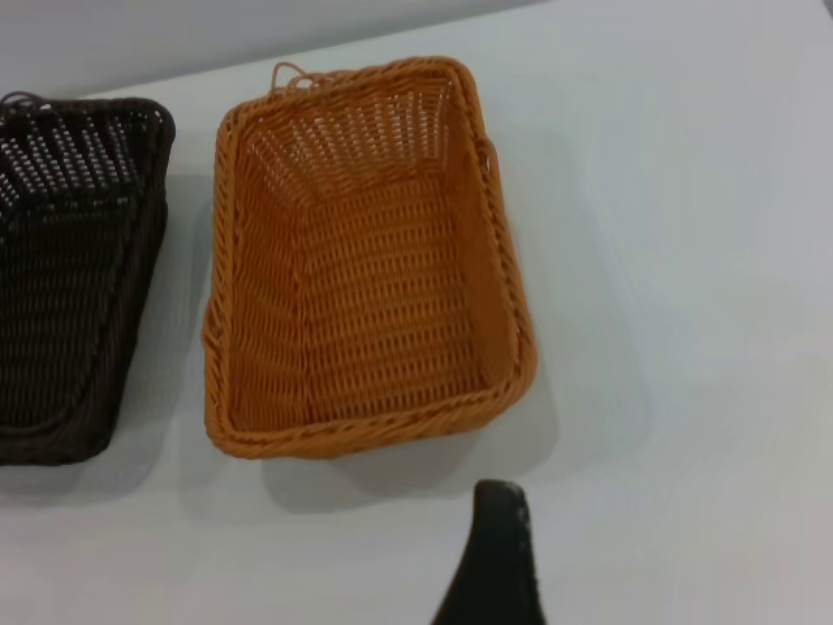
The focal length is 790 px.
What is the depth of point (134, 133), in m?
0.64
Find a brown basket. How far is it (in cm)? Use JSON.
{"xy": [365, 259], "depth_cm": 60.4}
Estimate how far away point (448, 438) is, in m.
0.52
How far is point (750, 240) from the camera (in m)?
0.56
